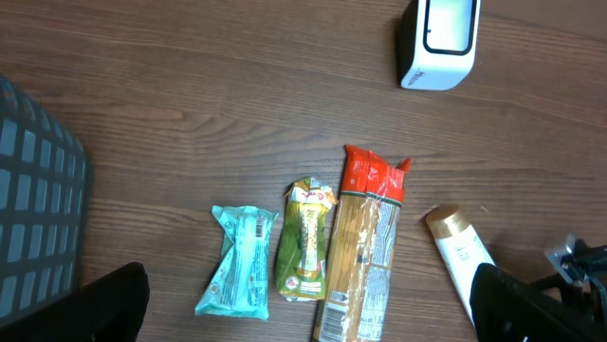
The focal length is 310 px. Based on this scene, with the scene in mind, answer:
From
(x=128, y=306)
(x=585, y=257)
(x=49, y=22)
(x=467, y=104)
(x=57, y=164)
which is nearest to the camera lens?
(x=128, y=306)

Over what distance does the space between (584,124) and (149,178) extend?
2.224 feet

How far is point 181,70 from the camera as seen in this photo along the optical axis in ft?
1.349

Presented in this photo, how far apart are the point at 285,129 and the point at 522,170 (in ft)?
1.217

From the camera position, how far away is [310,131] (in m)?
0.426

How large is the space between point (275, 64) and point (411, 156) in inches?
9.23

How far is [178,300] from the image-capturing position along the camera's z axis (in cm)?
36.0

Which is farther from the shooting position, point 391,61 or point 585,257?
point 391,61

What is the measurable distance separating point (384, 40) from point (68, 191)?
1.493 ft

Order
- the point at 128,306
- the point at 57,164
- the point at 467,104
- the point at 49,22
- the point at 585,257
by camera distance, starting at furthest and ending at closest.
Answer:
1. the point at 467,104
2. the point at 49,22
3. the point at 585,257
4. the point at 57,164
5. the point at 128,306

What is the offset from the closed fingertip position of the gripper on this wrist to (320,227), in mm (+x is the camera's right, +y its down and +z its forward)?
(19, 31, 263)

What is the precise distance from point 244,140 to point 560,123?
0.510 metres

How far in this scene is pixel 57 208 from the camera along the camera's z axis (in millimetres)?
286

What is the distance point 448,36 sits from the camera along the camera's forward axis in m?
0.407

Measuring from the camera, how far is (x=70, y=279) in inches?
12.81

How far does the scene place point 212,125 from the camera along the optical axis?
1.327 ft

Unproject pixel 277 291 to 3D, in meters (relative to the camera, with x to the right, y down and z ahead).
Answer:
(-0.034, 0.149, 0.384)

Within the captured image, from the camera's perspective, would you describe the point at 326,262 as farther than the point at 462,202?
No

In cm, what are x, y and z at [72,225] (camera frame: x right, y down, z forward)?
(-24.4, 5.6, 32.1)

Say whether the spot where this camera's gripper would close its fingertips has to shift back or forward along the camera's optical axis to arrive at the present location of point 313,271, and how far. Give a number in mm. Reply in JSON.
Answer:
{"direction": "forward", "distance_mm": 248}

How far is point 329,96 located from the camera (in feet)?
1.444

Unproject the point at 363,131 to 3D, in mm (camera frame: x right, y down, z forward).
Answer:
(84, -57, 439)

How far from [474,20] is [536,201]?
28.4cm

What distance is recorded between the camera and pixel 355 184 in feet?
1.282

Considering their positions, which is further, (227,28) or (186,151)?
(227,28)

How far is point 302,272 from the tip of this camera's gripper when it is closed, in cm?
25.8

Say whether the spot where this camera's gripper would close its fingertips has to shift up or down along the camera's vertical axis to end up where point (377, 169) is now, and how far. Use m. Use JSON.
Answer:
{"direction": "up", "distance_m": 0.037}
